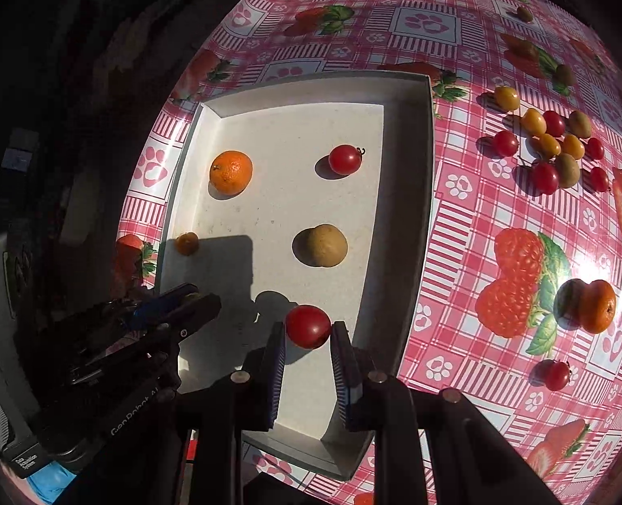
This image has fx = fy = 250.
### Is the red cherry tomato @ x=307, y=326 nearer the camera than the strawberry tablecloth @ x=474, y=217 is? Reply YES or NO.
YES

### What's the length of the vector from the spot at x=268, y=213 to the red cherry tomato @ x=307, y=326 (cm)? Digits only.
11

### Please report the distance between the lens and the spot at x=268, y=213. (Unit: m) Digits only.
0.19

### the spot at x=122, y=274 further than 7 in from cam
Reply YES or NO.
YES

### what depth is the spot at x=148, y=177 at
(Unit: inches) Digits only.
9

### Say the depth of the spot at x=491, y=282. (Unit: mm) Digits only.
134

